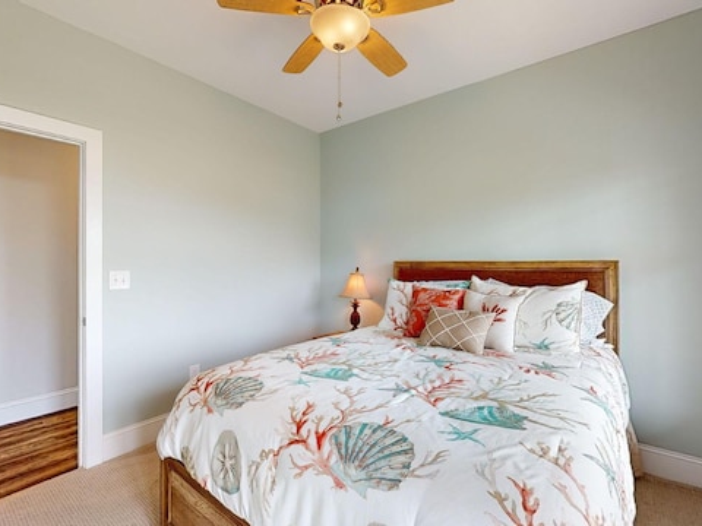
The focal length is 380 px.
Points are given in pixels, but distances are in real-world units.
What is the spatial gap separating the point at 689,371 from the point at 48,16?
4.13 metres

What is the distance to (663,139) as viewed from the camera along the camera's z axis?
7.50 feet

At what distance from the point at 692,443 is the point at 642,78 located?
2121 mm

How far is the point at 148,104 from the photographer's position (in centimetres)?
252

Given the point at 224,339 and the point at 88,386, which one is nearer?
the point at 88,386

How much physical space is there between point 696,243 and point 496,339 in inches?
48.8

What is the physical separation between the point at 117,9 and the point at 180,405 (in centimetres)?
214

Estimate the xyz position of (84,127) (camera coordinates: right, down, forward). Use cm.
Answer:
(-161, -82, 219)

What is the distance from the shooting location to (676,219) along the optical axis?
225cm

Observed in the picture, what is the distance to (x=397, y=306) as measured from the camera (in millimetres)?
2738

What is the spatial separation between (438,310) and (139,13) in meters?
2.41

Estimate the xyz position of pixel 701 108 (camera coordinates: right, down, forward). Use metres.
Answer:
(1.92, -0.85, 2.19)

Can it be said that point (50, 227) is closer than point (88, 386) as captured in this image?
No

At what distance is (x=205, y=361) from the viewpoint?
2.92m

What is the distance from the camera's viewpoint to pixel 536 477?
35.2 inches

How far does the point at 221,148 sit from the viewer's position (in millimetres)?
3023

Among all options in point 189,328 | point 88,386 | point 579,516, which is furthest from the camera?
point 189,328

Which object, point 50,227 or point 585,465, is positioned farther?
point 50,227

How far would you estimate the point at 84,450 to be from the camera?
222 centimetres

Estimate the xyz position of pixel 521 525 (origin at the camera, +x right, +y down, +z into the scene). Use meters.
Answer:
(0.35, 0.55, 0.81)

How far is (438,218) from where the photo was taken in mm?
3171

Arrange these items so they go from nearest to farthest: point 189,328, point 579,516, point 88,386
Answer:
point 579,516, point 88,386, point 189,328

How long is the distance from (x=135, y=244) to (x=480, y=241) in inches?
97.7
